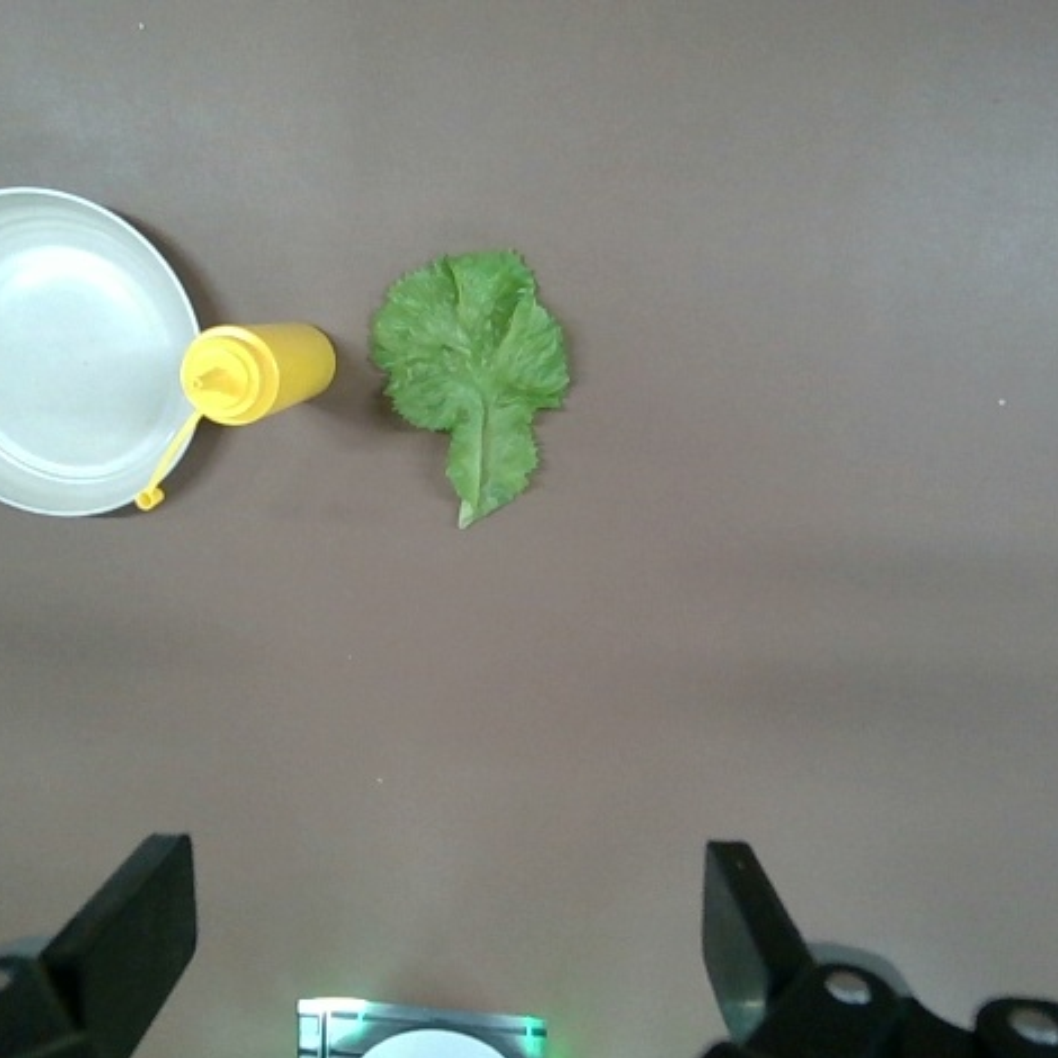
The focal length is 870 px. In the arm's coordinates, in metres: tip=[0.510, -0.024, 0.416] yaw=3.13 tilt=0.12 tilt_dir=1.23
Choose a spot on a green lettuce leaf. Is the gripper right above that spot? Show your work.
Green lettuce leaf: at (471, 354)
Where the gripper would land: (515, 491)
Gap right in the picture ≈ -0.025 m
Gap up in the picture ≈ 0.087 m
Picture right, in the arm's axes = (cos(yaw), sin(yaw)) = (cos(3.13), sin(3.13)) = (-1.000, 0.012)
Picture up, in the arm's axes = (-sin(yaw), cos(yaw)) = (-0.012, -1.000)
Move = gap right * picture right + gap up * picture up = -0.025 * (-1.000, 0.012) + 0.087 * (-0.012, -1.000) = (0.024, -0.087) m
New position = tip + move = (0.510, -0.024) + (0.024, -0.087) = (0.534, -0.111) m
Distance to move = sqrt(0.024^2 + (-0.087)^2) = 0.090 m
Lined up (within 0.02 m)? 0.090 >= 0.02, so no
